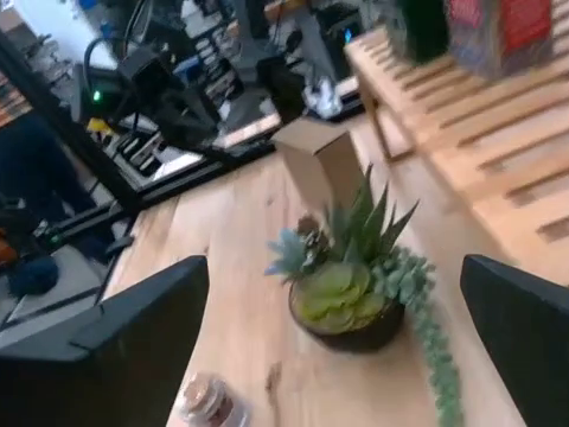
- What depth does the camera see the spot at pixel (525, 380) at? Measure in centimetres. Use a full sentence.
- The spot at pixel (525, 380) sits 7.9 centimetres from the camera.
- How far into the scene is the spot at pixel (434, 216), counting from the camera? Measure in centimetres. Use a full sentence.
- The spot at pixel (434, 216) lies at roughly 42.5 centimetres from the camera.
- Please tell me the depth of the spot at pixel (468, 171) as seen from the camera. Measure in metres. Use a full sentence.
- From where the picture was taken, the spot at pixel (468, 171) is about 0.202 metres away.
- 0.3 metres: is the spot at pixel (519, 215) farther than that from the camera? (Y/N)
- N
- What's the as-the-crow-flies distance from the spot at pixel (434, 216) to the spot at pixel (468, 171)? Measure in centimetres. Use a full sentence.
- The direct distance between the spot at pixel (434, 216) and the spot at pixel (468, 171) works out to 23.5 centimetres.
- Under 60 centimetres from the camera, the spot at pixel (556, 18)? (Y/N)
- Y
